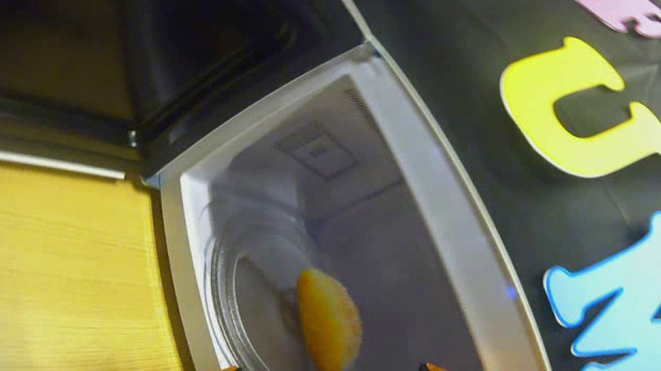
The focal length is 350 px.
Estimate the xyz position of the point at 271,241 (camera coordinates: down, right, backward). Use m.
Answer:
(0.065, -0.061, -0.345)

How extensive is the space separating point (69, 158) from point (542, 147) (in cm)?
64.5

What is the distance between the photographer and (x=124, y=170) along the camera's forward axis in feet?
0.82

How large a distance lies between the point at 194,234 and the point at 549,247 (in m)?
0.52

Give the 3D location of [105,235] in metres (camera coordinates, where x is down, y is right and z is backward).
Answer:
(0.038, -0.177, -0.224)

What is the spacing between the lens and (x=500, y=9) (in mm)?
557

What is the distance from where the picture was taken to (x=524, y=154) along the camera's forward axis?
522 mm

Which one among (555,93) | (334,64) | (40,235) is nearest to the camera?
(40,235)

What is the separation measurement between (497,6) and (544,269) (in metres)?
0.59

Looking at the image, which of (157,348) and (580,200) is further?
(580,200)

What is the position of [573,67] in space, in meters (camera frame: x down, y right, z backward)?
(-0.290, 0.472, -0.511)

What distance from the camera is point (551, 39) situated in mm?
530

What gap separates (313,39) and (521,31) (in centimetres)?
57.1

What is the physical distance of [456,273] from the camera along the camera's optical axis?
0.512 feet

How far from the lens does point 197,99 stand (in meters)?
0.24

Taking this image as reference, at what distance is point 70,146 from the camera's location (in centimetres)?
19.4

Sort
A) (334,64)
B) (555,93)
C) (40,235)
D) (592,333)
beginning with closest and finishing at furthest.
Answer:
(40,235) → (334,64) → (592,333) → (555,93)

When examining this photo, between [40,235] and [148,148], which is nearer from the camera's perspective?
[40,235]

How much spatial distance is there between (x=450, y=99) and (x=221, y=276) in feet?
1.70

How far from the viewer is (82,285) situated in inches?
7.20

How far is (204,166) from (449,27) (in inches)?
22.37

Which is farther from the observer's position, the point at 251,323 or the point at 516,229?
the point at 516,229

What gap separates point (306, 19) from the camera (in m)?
0.20
